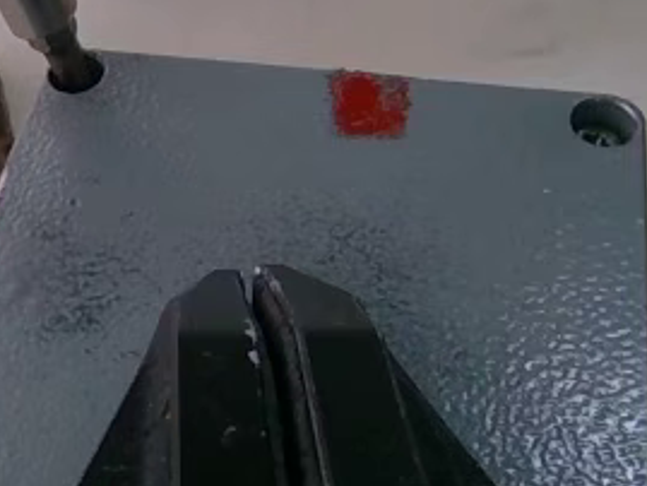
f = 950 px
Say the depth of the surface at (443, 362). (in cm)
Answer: 10.0
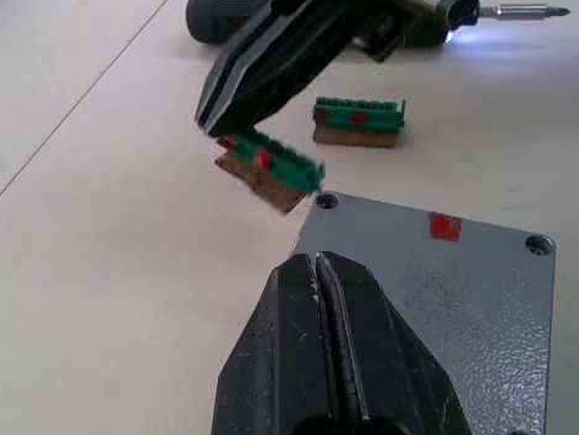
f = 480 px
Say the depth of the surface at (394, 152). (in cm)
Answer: 23.0
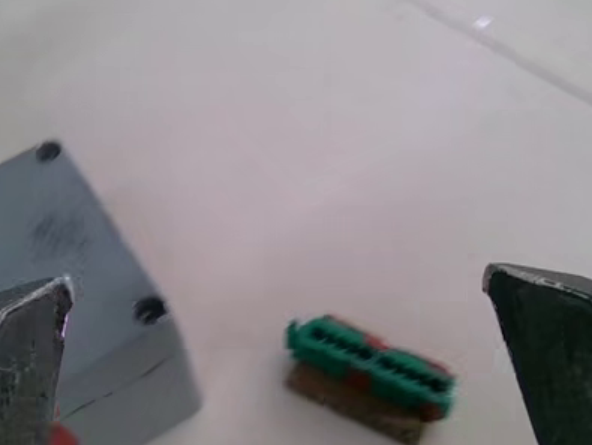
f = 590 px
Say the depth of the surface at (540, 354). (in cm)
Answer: 8.8
